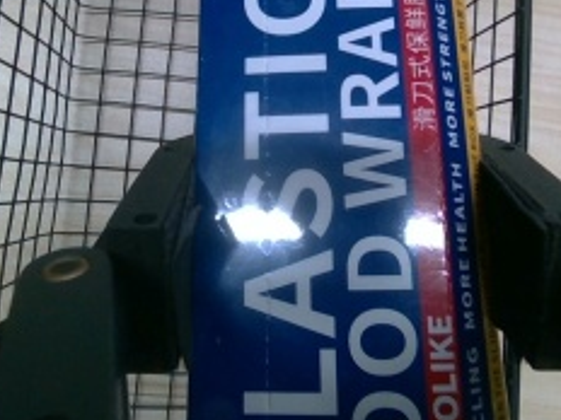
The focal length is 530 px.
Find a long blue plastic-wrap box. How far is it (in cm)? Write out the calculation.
Pixel: (339, 153)
Edges: (197, 139), (465, 139)
Size in pixels = 465 - 197 = 268 px
True size ≈ 4.3 cm
Distance from the camera = focal length × true size / size in pixels = 530 × 4.3 / 268 = 8.5 cm
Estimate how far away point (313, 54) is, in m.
0.085
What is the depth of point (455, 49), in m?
0.087
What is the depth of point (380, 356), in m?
0.074
